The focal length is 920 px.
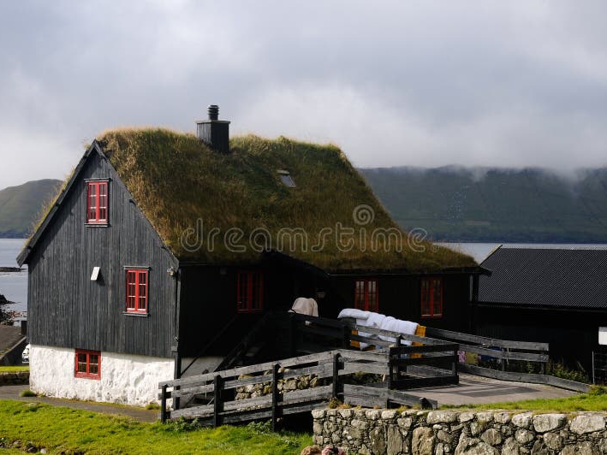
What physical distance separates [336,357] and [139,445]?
6.23 metres

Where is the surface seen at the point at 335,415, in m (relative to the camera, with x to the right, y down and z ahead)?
(0.73, 4.32, 21.09)

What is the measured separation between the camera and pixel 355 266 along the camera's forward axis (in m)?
31.9

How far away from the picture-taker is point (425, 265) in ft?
112

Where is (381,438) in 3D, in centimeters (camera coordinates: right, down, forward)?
(169, 457, 1982)

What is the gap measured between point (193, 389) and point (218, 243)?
227 inches

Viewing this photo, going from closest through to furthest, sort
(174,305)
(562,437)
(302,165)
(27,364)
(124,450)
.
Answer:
1. (562,437)
2. (124,450)
3. (174,305)
4. (302,165)
5. (27,364)

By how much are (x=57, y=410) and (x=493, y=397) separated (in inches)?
575

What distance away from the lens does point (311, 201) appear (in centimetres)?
3587

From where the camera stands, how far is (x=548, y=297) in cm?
4158

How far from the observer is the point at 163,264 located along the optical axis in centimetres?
3030

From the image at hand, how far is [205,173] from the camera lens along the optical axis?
3425 centimetres

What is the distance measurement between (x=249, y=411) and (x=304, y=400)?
2.55 metres

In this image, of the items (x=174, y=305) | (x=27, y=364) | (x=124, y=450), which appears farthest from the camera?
(x=27, y=364)

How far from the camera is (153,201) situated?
102 feet

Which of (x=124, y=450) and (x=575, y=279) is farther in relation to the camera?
(x=575, y=279)

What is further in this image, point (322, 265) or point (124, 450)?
point (322, 265)

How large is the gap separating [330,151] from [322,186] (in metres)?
3.52

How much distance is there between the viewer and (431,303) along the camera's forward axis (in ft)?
115

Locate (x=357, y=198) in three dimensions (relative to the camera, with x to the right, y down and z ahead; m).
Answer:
(2.24, -1.19, 38.05)

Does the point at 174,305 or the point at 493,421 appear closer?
the point at 493,421

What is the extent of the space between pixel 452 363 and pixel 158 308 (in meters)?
10.7

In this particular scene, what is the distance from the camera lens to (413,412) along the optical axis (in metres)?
19.2
